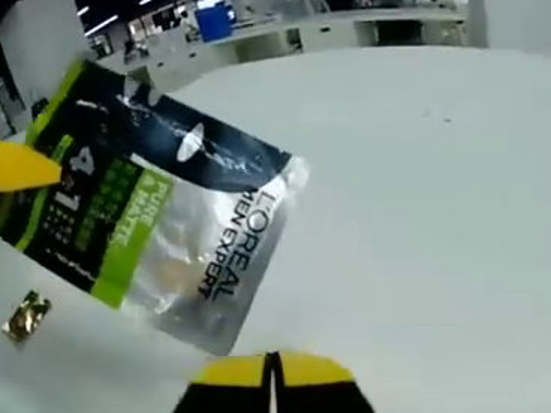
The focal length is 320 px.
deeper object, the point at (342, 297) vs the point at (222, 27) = the point at (222, 27)
